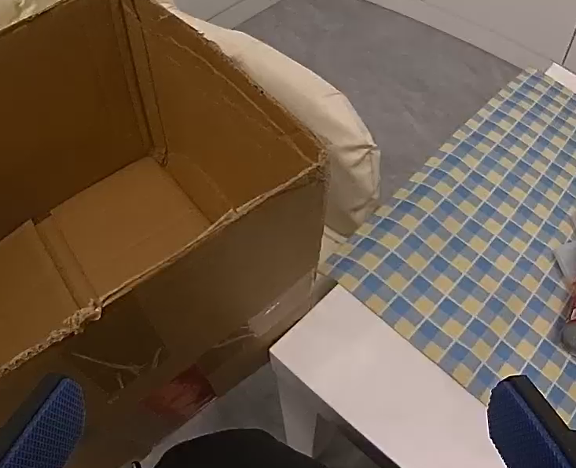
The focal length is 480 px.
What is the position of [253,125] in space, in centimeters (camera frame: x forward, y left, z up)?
(30.0, 2.2, 6.9)

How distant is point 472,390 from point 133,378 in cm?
24.2

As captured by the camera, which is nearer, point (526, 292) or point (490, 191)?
point (526, 292)

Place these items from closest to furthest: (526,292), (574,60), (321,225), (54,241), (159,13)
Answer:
(321,225), (159,13), (526,292), (54,241), (574,60)

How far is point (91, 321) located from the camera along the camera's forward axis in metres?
0.18

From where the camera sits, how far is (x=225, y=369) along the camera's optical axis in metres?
0.33

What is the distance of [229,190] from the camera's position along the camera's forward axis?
407 millimetres

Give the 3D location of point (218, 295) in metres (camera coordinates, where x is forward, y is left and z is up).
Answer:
(0.247, 0.036, -0.032)

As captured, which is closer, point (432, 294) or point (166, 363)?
point (166, 363)

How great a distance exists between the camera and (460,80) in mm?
1240

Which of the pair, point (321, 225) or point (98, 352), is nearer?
point (98, 352)

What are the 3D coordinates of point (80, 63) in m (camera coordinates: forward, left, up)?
(0.386, 0.186, 0.153)

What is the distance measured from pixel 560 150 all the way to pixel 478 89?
841 millimetres

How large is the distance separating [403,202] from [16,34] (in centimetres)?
37.0

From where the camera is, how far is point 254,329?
31.8 cm

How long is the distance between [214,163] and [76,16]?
17.9cm

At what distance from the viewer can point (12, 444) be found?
0.246 feet

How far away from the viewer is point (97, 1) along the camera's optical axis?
35.5 centimetres

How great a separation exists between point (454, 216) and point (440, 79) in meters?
0.96

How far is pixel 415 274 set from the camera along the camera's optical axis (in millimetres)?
388

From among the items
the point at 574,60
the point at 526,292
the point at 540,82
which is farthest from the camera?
the point at 574,60

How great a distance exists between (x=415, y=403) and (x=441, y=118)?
967 millimetres

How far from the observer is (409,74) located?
125.5cm
